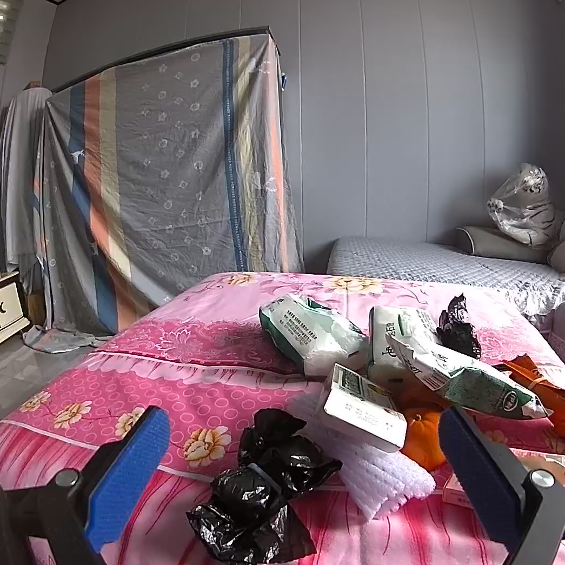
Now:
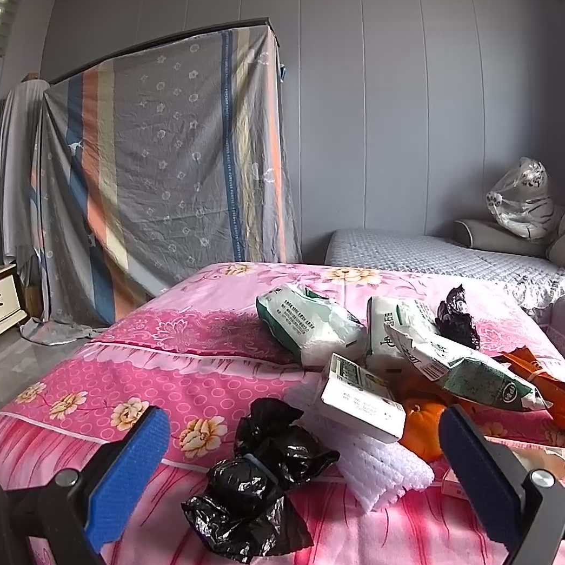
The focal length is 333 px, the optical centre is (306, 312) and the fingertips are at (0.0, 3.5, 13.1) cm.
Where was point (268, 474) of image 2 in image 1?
[272, 483]
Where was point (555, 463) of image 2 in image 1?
[555, 468]
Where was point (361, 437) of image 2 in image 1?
[363, 447]
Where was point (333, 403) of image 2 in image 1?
[335, 413]
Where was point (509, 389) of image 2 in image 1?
[509, 398]
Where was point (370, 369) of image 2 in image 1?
[372, 379]
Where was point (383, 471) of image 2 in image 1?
[384, 480]
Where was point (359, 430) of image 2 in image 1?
[361, 440]
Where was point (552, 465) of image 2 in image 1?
[552, 468]
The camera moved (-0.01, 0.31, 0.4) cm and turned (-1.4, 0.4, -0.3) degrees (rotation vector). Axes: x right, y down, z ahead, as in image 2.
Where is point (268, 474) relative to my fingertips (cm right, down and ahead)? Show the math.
Match in image 1: (272, 483)
Lens distortion: too large to triangulate
Estimated depth ≈ 20.5 cm
Right of the camera ≈ -2.5 cm
Down from the camera ≈ 10.9 cm
From the fingertips = (right, down, depth) − fingertips = (-2.5, 10.9, 20.5) − (0.0, 3.5, 13.1) = (-2.5, 7.4, 7.4) cm
Between the fingers? no
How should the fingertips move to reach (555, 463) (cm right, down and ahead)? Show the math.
Match in image 1: (555, 468)
Lens distortion: too large to triangulate
Estimated depth ≈ 16.9 cm
Right of the camera ≈ 17.8 cm
Down from the camera ≈ 10.7 cm
From the fingertips = (right, down, depth) − fingertips = (17.8, 10.7, 16.9) − (0.0, 3.5, 13.1) = (17.8, 7.2, 3.8) cm
Between the fingers? no
